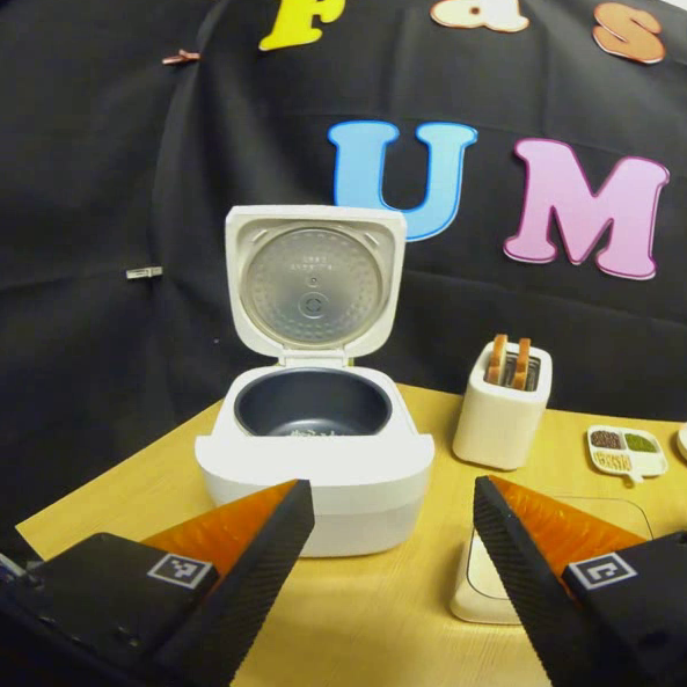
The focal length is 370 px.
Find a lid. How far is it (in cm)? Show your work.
Location: (312, 253)
Opposite edges: (229, 283), (399, 283)
Apparent size = 399 - 229 = 170 px
Real size ≈ 23.7 cm
Depth = focal length * real size / apparent size = 370 * 23.7 / 170 = 51.6 cm
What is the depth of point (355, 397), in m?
0.517
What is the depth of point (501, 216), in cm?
73.1
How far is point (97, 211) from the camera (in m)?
0.658
